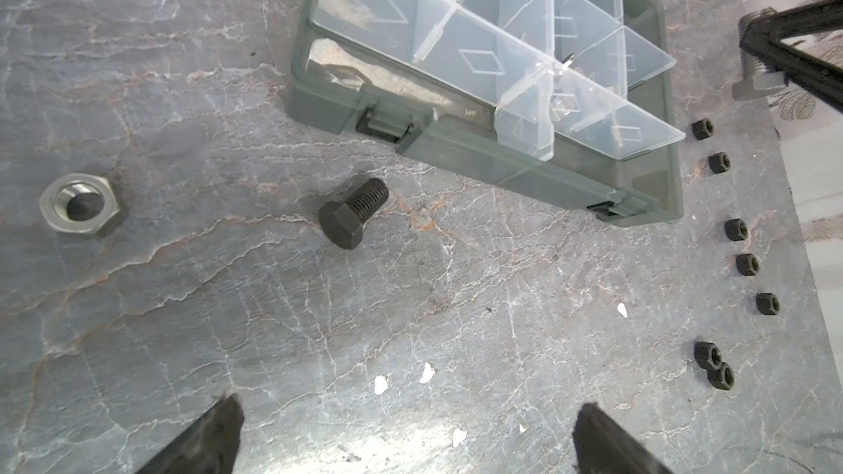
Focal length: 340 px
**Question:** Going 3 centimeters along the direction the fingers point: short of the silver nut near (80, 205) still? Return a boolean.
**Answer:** true

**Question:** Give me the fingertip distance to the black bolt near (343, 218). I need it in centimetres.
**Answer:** 10.0 centimeters

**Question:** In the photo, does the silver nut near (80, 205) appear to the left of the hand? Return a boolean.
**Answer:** true

